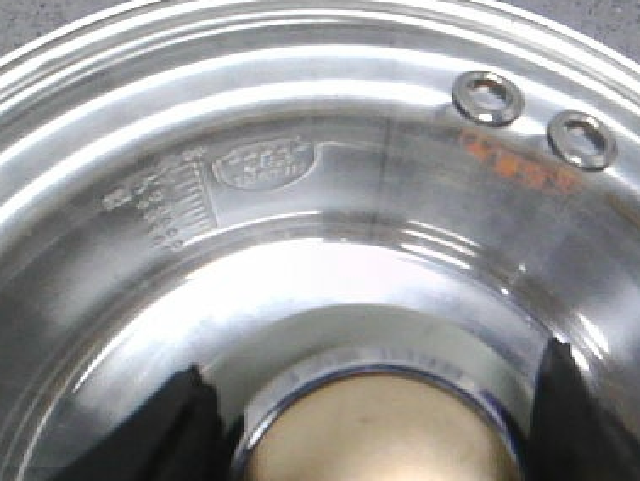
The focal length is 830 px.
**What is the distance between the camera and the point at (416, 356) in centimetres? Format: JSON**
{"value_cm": 11.1}

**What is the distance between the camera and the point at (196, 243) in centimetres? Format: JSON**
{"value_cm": 22.1}

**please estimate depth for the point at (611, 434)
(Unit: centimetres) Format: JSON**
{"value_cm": 9.7}

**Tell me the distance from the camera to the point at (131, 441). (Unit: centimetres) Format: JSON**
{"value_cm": 9.6}

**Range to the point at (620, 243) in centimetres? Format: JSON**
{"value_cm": 19.0}

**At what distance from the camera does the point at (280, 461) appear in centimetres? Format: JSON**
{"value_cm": 10.6}

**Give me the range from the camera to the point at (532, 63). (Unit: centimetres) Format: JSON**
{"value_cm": 18.8}

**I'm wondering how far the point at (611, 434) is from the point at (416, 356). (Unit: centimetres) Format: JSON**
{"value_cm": 2.7}

